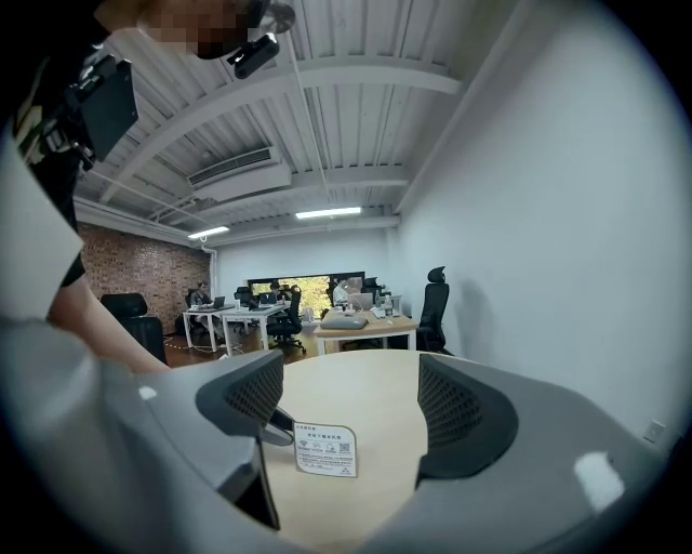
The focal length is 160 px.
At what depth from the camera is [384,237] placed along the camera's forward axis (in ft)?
13.231

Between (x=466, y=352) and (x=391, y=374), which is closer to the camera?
(x=391, y=374)

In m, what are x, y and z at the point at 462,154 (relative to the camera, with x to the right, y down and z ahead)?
(1.081, -1.162, 1.153)

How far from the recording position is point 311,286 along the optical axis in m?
4.248

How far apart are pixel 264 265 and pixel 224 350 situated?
241.7 centimetres

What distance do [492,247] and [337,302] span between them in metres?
2.767

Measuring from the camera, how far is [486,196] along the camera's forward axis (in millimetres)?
1029

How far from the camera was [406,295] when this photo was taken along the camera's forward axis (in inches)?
137.04

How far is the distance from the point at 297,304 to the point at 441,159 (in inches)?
109.88

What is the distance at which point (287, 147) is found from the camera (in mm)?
1750

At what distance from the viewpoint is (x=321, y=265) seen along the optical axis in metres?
4.131

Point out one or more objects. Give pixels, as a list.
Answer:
- card stand [325, 448]

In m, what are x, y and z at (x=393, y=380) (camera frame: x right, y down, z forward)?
(0.160, 0.377, 0.521)

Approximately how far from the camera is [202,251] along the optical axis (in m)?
3.823

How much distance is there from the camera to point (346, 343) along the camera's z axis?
2.579m

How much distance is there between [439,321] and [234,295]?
459.5 centimetres

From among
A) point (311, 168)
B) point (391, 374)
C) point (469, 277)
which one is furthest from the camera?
point (311, 168)

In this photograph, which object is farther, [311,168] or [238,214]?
[238,214]
